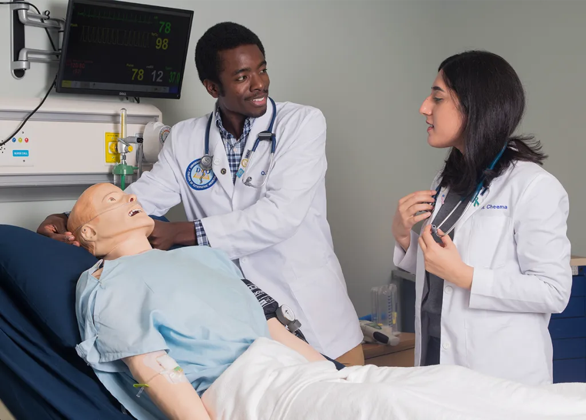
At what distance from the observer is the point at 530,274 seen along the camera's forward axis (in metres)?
1.57

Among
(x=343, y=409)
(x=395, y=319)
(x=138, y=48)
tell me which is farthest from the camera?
(x=395, y=319)

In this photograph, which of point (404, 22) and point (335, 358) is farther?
point (404, 22)

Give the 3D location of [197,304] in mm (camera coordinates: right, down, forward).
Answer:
(-229, 227, 1476)

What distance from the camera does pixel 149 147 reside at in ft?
7.88

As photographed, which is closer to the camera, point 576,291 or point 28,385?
point 28,385

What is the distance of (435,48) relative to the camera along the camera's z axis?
3.52 metres

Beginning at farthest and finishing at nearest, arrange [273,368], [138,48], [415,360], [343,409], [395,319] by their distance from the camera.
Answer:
1. [395,319]
2. [138,48]
3. [415,360]
4. [273,368]
5. [343,409]

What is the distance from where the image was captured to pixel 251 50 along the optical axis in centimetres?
202

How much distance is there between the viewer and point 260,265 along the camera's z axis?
6.62ft

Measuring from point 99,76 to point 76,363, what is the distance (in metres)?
1.23

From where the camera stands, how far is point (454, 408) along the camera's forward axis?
1.10 metres

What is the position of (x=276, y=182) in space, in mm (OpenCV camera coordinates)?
(-51, -86, 1935)

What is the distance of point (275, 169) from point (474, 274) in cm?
71

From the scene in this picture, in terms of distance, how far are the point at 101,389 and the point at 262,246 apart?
2.16 ft

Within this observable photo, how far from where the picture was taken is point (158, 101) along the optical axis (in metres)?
2.66

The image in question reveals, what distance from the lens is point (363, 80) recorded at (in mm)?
3271

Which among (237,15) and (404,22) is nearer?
(237,15)

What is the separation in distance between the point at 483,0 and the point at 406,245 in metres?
2.06

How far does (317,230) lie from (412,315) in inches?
57.8

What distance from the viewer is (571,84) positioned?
295cm

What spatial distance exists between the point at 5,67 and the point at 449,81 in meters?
1.61

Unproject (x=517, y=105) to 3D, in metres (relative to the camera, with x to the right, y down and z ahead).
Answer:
(0.59, -0.28, 1.63)
